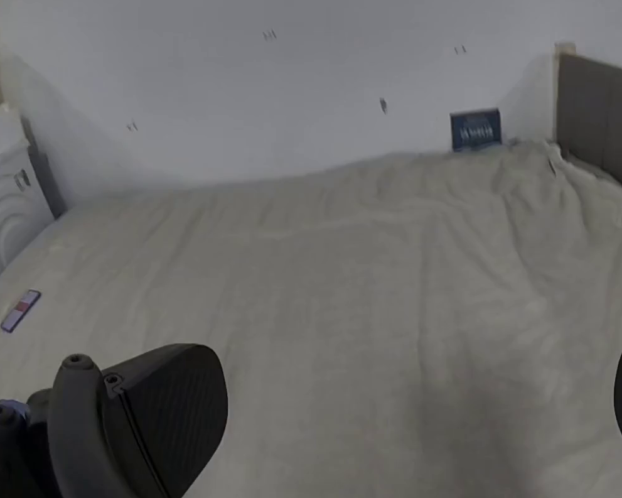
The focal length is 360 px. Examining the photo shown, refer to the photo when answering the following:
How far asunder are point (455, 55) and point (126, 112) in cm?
125.5

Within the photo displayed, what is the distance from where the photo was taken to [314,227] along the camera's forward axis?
2.888 ft

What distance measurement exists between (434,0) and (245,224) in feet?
2.889

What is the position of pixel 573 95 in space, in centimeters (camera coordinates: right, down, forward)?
(74.1, -42.5, 75.5)

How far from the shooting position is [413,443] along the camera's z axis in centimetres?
41.4

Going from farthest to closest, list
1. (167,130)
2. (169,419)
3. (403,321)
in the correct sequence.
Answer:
(167,130) → (403,321) → (169,419)

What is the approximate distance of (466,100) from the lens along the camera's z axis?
1.028 meters

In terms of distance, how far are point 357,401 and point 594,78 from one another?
92.7 cm

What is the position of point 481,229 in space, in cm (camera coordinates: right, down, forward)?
(35.4, -3.3, 69.0)

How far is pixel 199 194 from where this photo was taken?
4.163 ft

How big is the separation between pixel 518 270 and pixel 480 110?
2.387 feet

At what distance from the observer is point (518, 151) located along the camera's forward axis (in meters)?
0.948

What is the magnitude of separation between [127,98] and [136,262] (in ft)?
2.285

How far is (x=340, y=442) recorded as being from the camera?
44.7 centimetres

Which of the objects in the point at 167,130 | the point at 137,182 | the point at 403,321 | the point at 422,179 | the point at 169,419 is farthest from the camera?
the point at 137,182

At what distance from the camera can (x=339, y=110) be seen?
1127mm

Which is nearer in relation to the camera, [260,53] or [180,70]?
[260,53]

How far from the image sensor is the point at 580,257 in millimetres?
523

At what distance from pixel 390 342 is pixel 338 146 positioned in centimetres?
81.9

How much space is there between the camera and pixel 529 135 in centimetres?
105.0

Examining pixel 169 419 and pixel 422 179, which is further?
pixel 422 179

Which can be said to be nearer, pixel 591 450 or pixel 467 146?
pixel 591 450

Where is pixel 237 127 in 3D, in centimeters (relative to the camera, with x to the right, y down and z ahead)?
(-27.6, -41.2, 122.0)
